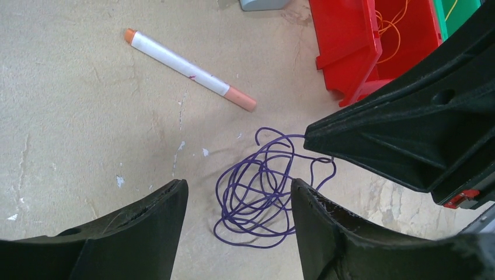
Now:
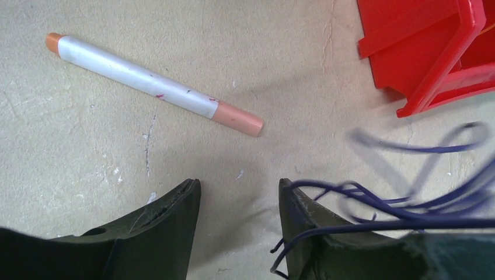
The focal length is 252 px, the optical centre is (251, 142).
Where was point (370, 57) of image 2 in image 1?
[323, 69]
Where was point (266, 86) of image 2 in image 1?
[257, 79]
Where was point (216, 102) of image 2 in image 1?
[228, 84]
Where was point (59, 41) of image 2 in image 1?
[135, 33]
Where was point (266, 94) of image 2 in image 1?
[257, 84]
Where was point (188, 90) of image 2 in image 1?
[211, 75]
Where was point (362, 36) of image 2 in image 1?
[318, 54]
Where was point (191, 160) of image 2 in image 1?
[208, 122]
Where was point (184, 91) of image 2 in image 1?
[209, 75]
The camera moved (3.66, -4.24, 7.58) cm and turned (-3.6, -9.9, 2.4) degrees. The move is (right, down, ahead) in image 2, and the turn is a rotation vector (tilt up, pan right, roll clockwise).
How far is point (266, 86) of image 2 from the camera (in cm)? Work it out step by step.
Match in image 1: (257, 79)
Lens distortion: small
Without the rotation = (257, 79) rotated by (3.6, 9.9, -2.4) degrees = (299, 59)
Disparity in x = 299 - 266 = 33 px
Pixels from centre = 299 - 251 = 48 px
Depth = (focal length * move right - pixels from centre * move ahead) / disparity = (252 * 3.66 - 48 * 7.58) / 33 = (922.32 - 363.84) / 33 = 558.48 / 33 = 16.9 cm
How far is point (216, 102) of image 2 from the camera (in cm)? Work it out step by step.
Match in image 1: (228, 84)
Lens distortion: small
Without the rotation = (228, 84) rotated by (3.6, 9.9, -2.4) degrees = (269, 67)
Disparity in x = 269 - 216 = 53 px
Pixels from centre = 269 - 251 = 18 px
Depth = (focal length * move right - pixels from centre * move ahead) / disparity = (252 * 3.66 - 18 * 7.58) / 53 = (922.32 - 136.44) / 53 = 785.88 / 53 = 14.8 cm
